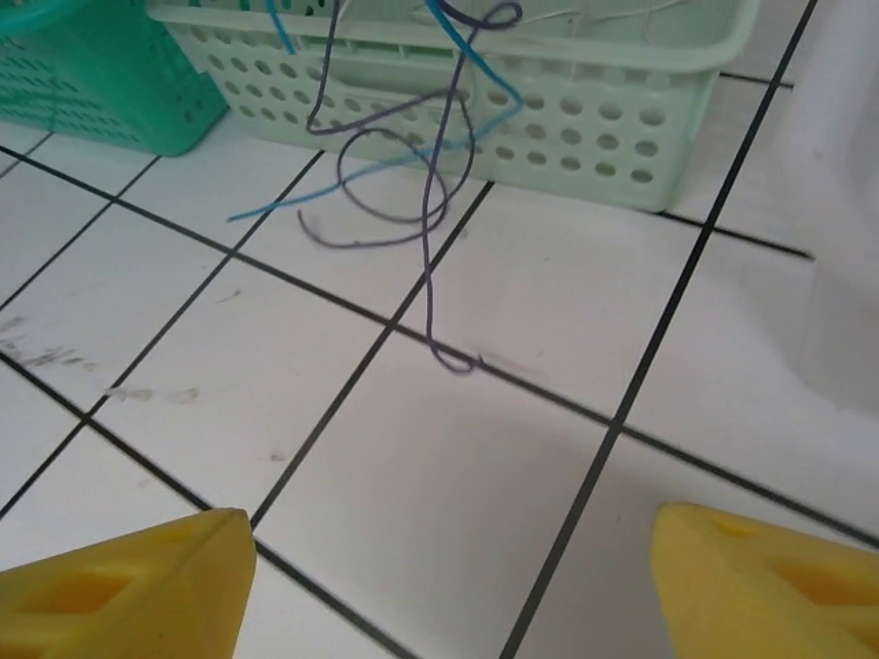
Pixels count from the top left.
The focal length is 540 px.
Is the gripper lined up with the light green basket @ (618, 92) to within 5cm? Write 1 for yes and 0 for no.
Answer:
0
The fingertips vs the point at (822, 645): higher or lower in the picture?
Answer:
In the picture, the fingertips appear higher than the point at (822, 645).
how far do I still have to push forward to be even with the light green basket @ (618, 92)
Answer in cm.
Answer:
Close to 13.8cm.
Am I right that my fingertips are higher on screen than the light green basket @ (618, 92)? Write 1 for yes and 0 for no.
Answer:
0.
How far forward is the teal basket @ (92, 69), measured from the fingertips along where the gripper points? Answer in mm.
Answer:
The teal basket @ (92, 69) is 208mm ahead.
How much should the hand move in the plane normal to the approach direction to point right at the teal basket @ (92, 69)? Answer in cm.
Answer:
It's 16.3cm left and 7.2cm up in the gripper's frame.
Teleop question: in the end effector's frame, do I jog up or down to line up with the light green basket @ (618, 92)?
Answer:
You'd move up.
